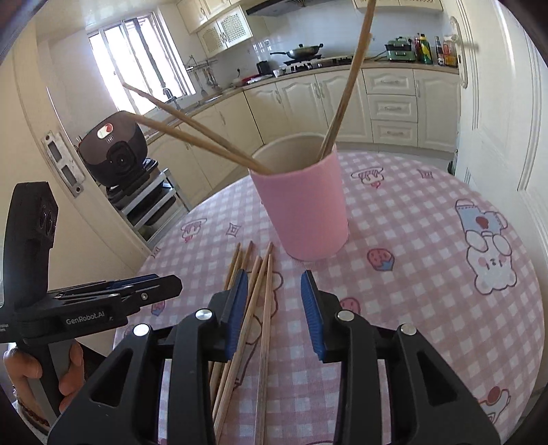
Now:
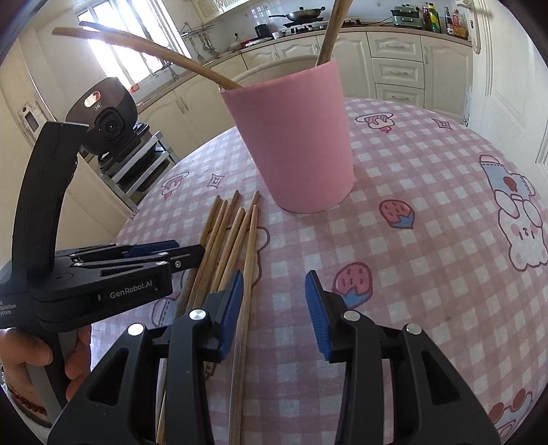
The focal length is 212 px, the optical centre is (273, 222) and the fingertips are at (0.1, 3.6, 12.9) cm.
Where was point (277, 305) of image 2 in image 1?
[291, 330]
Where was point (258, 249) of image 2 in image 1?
[274, 288]
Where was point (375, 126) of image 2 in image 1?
[367, 182]
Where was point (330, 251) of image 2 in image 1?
[329, 289]
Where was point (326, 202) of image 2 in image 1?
[326, 252]
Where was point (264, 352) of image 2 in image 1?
[282, 364]
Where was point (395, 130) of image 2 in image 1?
[384, 185]
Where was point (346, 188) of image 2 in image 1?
[342, 241]
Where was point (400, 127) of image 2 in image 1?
[388, 182]
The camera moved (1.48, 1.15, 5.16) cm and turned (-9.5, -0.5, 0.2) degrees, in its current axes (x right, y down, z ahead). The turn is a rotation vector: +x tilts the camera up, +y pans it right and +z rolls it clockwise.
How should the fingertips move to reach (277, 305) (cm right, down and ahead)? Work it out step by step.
Match in image 1: (291, 330)
Lens distortion: too large to triangulate
Depth by eye: about 13.2 cm
Right of the camera: about 0.3 cm
Down from the camera: about 5.4 cm
From the fingertips = (right, down, depth) - fingertips = (0.3, 5.4, 13.2) - (0.1, 3.6, 12.9) = (0.2, 1.8, 0.3) cm
If I closed now, would that point be between the fingertips? maybe
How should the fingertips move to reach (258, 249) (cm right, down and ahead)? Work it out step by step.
Match in image 1: (274, 288)
Lens distortion: small
Without the rotation = (274, 288) rotated by (9.5, 0.5, -0.2) degrees = (276, 251)
Parallax in x = 276 - 258 = 18 px
Pixels from centre = 276 - 273 = 3 px
Depth = (focal length * move right - pixels from centre * move ahead) / parallax = (212 * 1.48 - 3 * 5.16) / 18 = (313.76 - 15.48) / 18 = 298.28 / 18 = 16.6 cm
Right of the camera = (x - centre x) * depth / focal length = (258 - 273) * 16.6 / 212 = -1.2 cm
Down from the camera = (y - centre y) * depth / focal length = (249 - 222) * 16.6 / 212 = 2.1 cm
From the fingertips = (right, down, depth) - fingertips = (-1.2, 2.1, 16.6) - (0.1, 3.6, 12.9) = (-1.3, -1.5, 3.7) cm
If I closed now, would that point be between the fingertips? no
